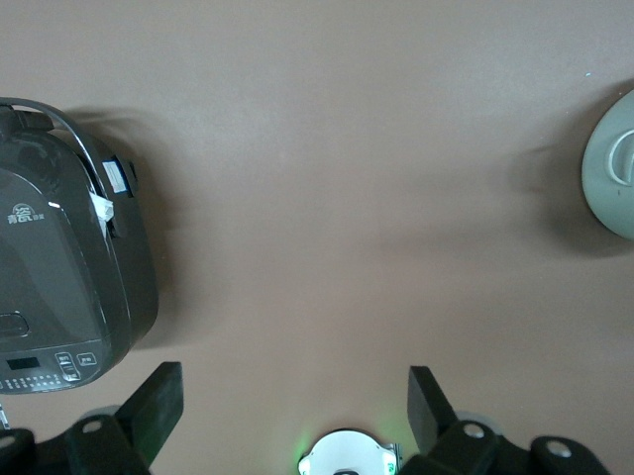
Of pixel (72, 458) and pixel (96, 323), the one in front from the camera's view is pixel (72, 458).
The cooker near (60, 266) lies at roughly 46 cm from the camera.
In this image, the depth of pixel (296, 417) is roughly 71 cm.
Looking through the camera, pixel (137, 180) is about 62 cm away.
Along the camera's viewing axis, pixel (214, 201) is 62 cm out.
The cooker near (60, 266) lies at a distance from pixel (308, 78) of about 42 cm.
